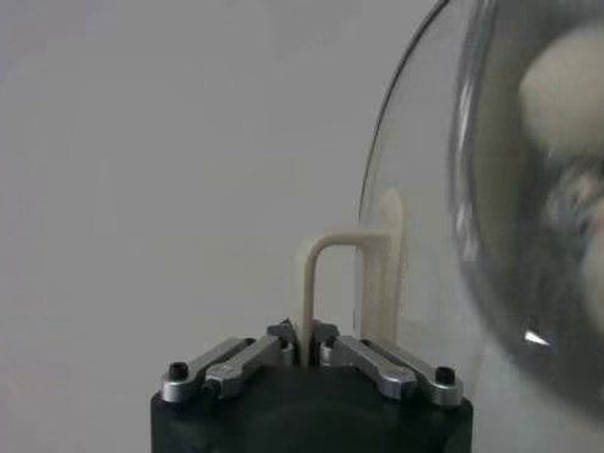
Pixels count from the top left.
<question>In this photo, does the spot at pixel (186, 27) lie less than 0.6 metres from the point the shot was taken from? Return a boolean.</question>
<answer>true</answer>
<question>Depth estimate for the spot at pixel (338, 42), please. I need it in metres.</question>
<answer>about 0.489 metres</answer>
<question>Who's farther from the camera here, the spot at pixel (48, 122) or the spot at pixel (26, 344)?</question>
<answer>the spot at pixel (26, 344)</answer>
<question>What distance is the spot at pixel (162, 251) from the camera at in metres?</question>
<answer>about 0.550 metres</answer>
<question>camera to the spot at pixel (180, 153) distance pls
I need it in metres.</question>
<answer>about 0.511 metres</answer>
<question>Estimate how far from the lens the spot at pixel (172, 264) is. I need it in metres.</question>
<answer>about 0.557 metres</answer>
